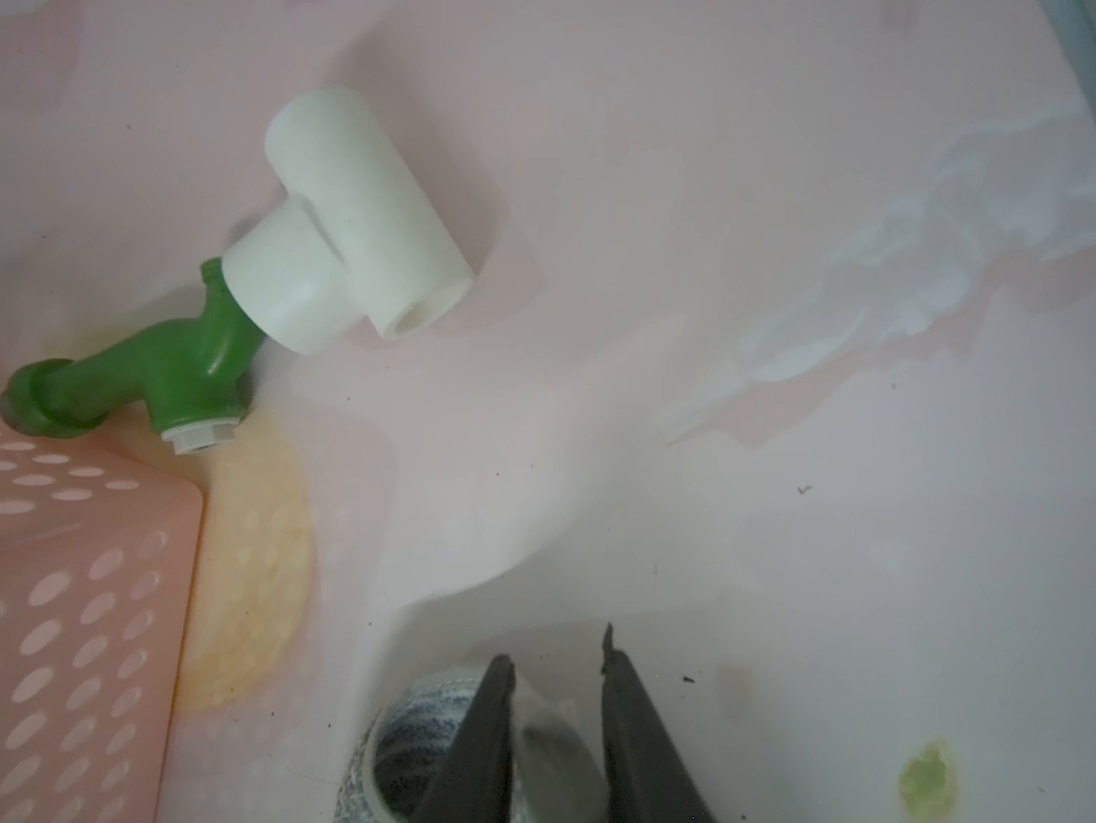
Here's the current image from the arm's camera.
**Question:** how wide the white fitting located at (352, 253) is, in centimetres? Number only.
**Answer:** 6.1

**Question:** Camera-to-white fitting located at (352, 253) range, in centimetres? Number only.
**Answer:** 13.3

**Question:** Where along the depth axis is the green fitting located at (179, 366), counting from the camera, in centimetres? Number only.
**Answer:** 16.1

